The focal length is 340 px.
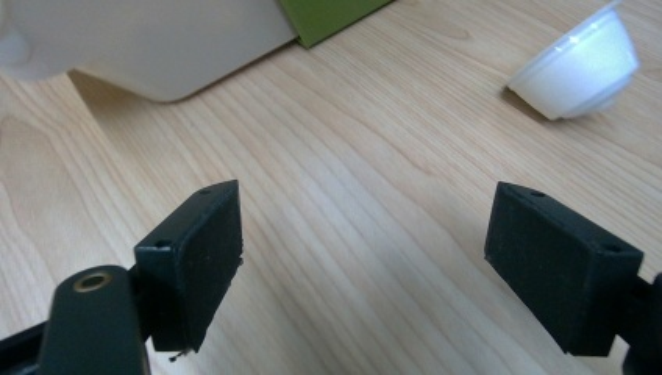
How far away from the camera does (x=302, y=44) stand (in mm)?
192

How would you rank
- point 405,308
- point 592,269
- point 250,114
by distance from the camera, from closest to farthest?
point 592,269
point 405,308
point 250,114

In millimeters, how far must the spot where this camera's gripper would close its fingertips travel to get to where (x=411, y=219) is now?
37

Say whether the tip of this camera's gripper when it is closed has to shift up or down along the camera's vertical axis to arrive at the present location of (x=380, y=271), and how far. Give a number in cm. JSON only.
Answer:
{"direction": "down", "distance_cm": 2.3}

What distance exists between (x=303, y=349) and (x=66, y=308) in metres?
0.077

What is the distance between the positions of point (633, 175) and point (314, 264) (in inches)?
6.02

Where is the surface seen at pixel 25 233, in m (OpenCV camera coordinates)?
(-0.118, 0.018, 0.131)

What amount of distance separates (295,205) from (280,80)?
0.243ft

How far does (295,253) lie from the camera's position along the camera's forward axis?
131mm

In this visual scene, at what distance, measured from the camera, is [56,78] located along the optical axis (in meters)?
0.171

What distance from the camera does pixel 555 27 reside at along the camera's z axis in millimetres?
212

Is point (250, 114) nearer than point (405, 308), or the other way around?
point (405, 308)

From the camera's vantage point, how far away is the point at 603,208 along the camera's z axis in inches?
5.75

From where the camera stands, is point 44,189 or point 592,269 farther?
point 44,189

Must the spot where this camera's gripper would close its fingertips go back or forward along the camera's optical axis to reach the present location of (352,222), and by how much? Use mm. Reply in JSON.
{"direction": "forward", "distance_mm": 26}

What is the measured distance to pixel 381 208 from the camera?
0.142 metres

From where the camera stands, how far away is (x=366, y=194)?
14.5 centimetres

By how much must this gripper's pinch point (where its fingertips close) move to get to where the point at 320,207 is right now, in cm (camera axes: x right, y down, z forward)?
(-1.3, -0.1, 2.9)

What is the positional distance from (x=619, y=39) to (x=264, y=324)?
0.179m

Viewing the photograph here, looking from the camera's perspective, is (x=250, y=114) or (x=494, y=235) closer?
(x=494, y=235)

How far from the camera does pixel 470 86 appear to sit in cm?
18.1

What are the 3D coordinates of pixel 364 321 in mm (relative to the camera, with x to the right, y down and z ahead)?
(12, 47, 119)

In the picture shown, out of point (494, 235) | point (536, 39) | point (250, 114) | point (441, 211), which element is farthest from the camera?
point (536, 39)

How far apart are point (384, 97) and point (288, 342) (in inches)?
4.85

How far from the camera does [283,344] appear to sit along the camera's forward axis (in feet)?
0.376

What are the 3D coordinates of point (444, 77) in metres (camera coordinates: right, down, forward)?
(0.062, -0.060, 0.184)

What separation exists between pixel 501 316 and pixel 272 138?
0.389ft
